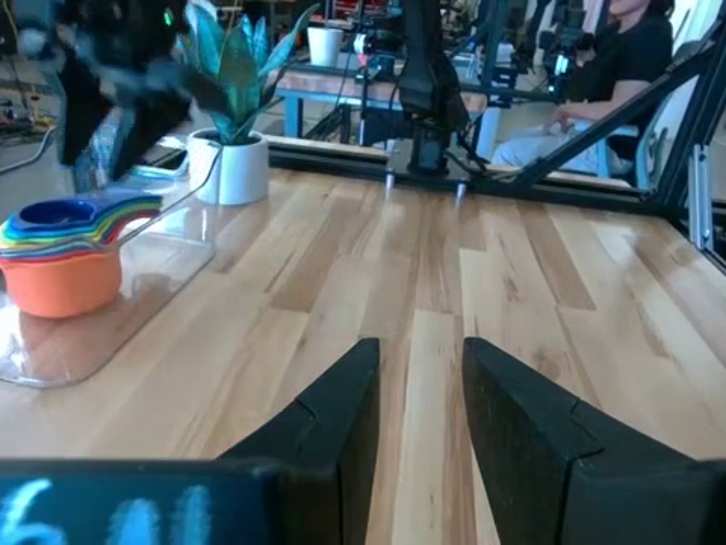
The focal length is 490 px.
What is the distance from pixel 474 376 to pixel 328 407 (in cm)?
3.4

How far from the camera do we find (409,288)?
0.475 meters

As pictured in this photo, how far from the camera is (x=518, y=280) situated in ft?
1.657

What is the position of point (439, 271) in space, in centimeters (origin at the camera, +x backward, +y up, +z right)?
(-50.9, 0.1, 8.0)

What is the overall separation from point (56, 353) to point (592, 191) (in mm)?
717

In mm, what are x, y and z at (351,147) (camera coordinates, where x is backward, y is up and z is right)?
(-837, 212, -18)

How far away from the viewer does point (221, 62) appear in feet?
1.762

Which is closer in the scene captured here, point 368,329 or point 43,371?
point 43,371

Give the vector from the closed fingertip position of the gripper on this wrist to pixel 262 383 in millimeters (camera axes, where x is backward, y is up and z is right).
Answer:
(-234, -57, -84)

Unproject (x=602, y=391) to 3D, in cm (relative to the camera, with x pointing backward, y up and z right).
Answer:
(-35.9, -8.9, 18.1)

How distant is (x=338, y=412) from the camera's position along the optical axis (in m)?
0.070

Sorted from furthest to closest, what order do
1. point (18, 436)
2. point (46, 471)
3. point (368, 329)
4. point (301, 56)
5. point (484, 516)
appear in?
point (301, 56) → point (368, 329) → point (18, 436) → point (484, 516) → point (46, 471)

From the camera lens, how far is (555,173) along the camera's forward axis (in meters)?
0.782

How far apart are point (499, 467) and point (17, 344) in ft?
1.270

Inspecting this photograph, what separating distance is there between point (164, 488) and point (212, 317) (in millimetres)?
389

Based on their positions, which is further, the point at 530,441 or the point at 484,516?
the point at 484,516

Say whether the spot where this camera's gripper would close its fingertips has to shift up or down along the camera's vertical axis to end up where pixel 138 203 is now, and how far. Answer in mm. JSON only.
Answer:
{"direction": "up", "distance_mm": 78}

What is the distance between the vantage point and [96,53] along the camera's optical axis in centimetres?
36.7

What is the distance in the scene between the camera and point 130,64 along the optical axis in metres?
0.367

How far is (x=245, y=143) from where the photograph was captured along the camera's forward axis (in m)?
0.628

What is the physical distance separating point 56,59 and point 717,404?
56.7 centimetres

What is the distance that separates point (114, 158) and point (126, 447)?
0.219m

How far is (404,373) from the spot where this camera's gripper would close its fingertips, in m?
0.261

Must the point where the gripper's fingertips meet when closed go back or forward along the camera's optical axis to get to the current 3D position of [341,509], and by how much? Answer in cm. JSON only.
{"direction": "back", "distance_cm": 5.0}

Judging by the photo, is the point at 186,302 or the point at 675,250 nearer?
the point at 186,302

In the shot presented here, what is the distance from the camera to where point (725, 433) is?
328mm

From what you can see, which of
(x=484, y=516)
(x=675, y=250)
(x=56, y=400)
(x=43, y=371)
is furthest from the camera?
(x=675, y=250)
